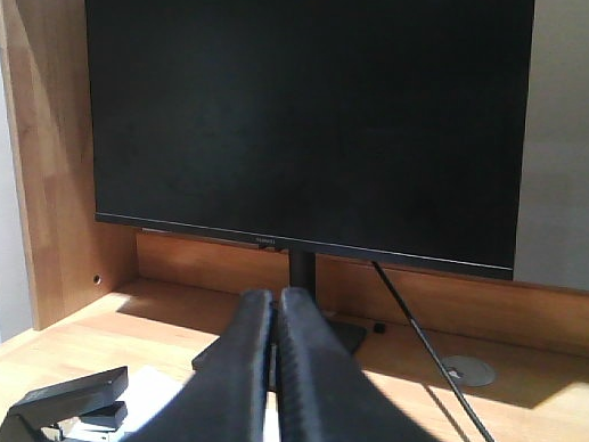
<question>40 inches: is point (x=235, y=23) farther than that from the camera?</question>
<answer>No</answer>
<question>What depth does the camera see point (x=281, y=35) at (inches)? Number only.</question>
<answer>24.6</answer>
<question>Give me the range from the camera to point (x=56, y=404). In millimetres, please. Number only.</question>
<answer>541</answer>
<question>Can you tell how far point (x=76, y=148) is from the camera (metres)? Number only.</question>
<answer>0.803</answer>
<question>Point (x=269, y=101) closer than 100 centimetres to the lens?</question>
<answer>Yes</answer>
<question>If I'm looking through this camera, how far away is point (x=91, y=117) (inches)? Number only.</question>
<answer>30.6</answer>
